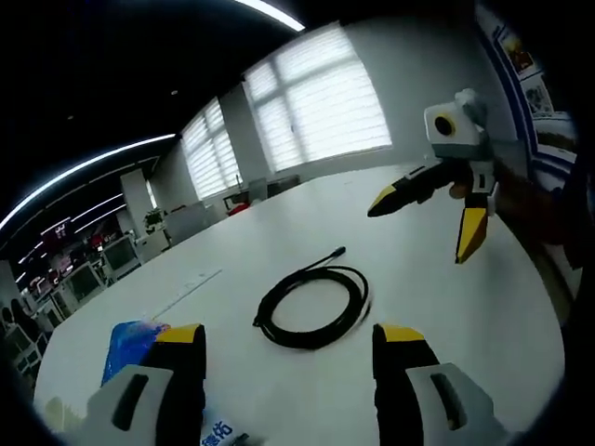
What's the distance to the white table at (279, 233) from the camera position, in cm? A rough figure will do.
I'd say 54 cm.

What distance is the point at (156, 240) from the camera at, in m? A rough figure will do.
2.46 m, roughly.

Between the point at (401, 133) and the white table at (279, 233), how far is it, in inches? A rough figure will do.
Somewhere around 73 in.

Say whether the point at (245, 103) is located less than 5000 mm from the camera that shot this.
yes

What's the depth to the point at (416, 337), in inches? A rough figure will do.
Roughly 3 in from the viewpoint.

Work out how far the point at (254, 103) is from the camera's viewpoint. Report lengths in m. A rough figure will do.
Depth: 2.43 m.

